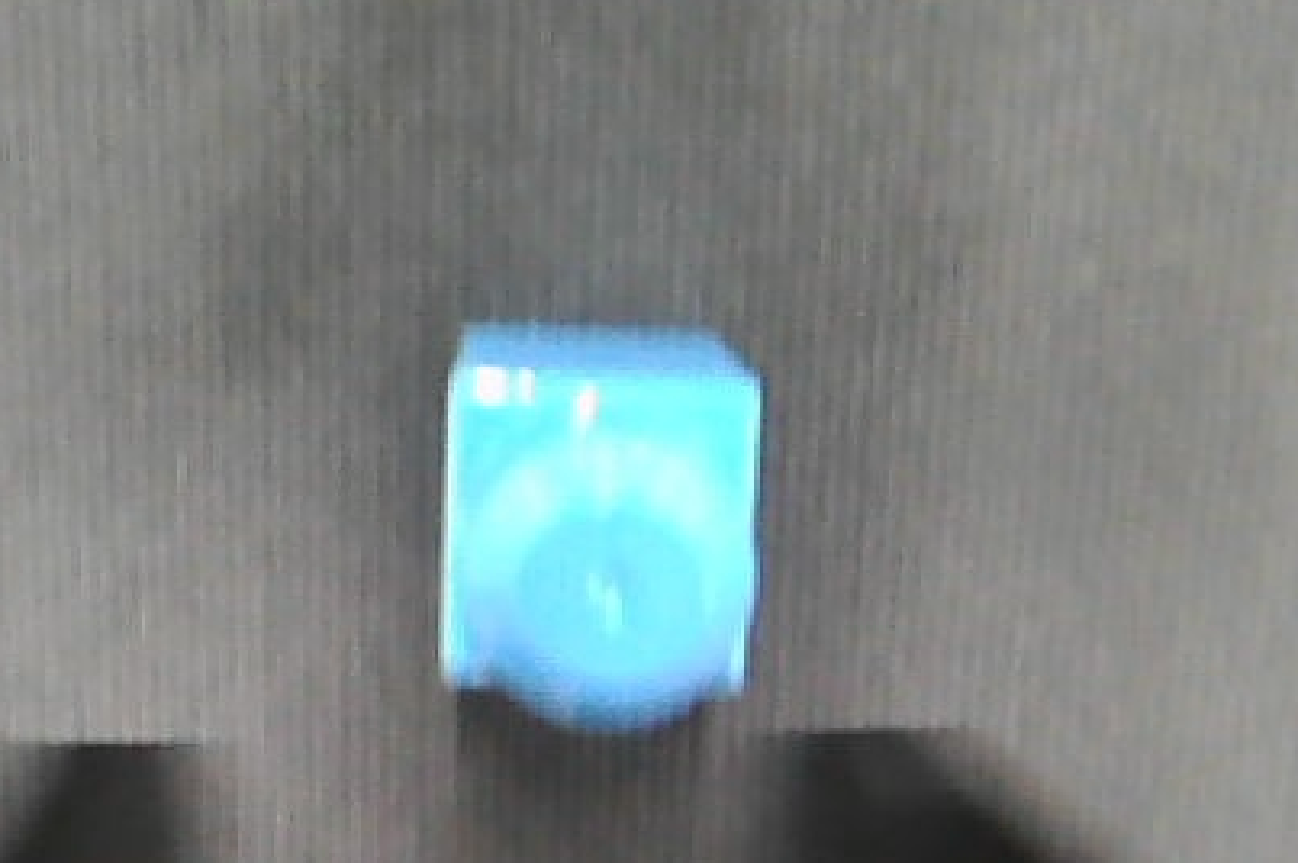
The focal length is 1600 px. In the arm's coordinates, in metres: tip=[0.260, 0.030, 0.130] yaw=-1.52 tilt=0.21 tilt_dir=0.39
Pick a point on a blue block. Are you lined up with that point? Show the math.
Blue block: at (600, 445)
Where the gripper would land: (496, 684)
Offset right in the picture ≈ 0.009 m
Offset up in the picture ≈ 0.022 m
Picture right, in the arm's axes = (cos(yaw), sin(yaw)) = (cos(-1.52), sin(-1.52)) = (0.051, -0.999)
Picture up, in the arm's axes = (-sin(yaw), cos(yaw)) = (0.999, 0.051)
Move = offset right × picture right + offset up × picture up = 0.009 × (0.051, -0.999) + 0.022 × (0.999, 0.051) = (0.022, -0.008) m
Target = tip + move = (0.260, 0.030) + (0.022, -0.008) = (0.282, 0.022) m
Distance to move = √(0.022² + (-0.008)²) = 0.023 m
Lined up (within 0.02 m)? 0.023 ≥ 0.02, so no
